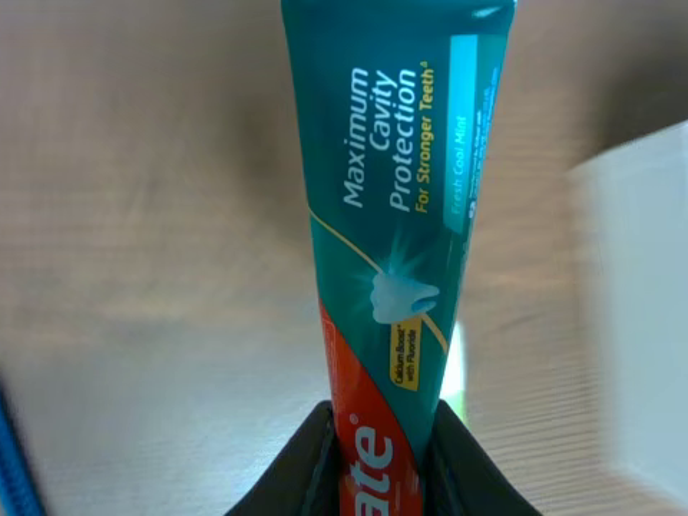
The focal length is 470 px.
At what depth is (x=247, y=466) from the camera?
0.803ft

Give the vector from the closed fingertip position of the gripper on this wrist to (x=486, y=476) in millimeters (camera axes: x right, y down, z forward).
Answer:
(15, -4, -32)

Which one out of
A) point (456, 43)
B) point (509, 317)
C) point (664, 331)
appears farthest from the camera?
point (509, 317)

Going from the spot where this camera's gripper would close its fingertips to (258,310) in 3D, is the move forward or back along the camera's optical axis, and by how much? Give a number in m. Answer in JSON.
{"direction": "forward", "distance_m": 0.155}

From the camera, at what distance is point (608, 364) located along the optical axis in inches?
10.38

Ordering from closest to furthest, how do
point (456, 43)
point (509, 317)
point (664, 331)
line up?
point (456, 43), point (664, 331), point (509, 317)

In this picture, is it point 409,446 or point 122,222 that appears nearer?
point 409,446

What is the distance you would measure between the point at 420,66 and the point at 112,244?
0.721ft

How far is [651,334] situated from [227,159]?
0.239m

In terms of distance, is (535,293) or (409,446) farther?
(535,293)

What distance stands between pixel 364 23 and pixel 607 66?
29.9 cm

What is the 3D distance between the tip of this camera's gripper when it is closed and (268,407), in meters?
0.166

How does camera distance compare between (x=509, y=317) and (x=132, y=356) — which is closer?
(x=132, y=356)

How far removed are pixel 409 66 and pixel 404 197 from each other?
0.68 inches

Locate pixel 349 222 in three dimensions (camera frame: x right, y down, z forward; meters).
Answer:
(0.001, -0.005, 0.066)

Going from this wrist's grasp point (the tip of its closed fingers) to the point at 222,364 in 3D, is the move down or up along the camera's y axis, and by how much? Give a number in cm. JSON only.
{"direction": "down", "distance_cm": 2.2}

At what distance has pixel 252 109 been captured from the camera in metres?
0.255

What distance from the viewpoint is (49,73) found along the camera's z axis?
0.240m

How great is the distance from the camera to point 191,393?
0.795ft

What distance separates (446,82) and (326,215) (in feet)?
0.080

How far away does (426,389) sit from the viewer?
0.228 feet

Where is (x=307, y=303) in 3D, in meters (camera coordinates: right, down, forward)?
(-0.019, 0.024, 0.254)

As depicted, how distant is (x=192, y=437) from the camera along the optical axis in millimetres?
241

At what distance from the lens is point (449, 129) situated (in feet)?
0.205

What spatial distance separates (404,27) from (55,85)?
9.50 inches

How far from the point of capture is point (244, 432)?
0.245 meters

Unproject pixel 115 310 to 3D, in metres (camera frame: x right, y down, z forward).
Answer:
(-0.114, 0.026, 0.239)
